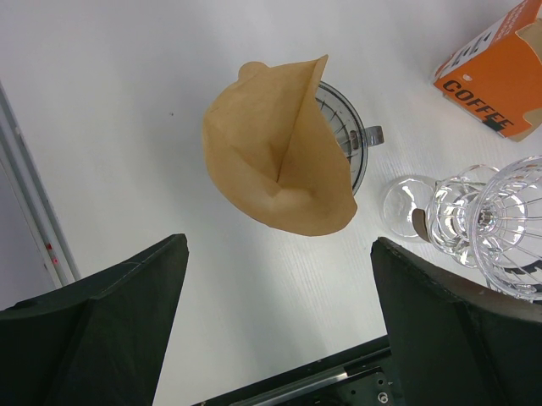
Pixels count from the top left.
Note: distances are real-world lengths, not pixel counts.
Question: How far do you reckon point (x=496, y=17) is from point (x=229, y=340)?
Answer: Approximately 561 millimetres.

Question: What's the camera's distance to point (x=496, y=17)?
Answer: Approximately 432 millimetres.

Question: Camera distance of point (x=487, y=340)?
Answer: Approximately 66 millimetres.

Question: Which one is less deep in the scene, point (x=70, y=385) or point (x=350, y=344)?
Answer: Point (x=70, y=385).

Question: If you measured from the camera, how much farther would point (x=7, y=300) be than point (x=434, y=352)?
Answer: Approximately 311 millimetres.

Question: How much distance lies between point (x=434, y=352) and point (x=350, y=344), point to point?
Answer: Approximately 406 millimetres.

Question: Quick one: depth of point (x=229, y=340)?
Answer: Approximately 450 millimetres.

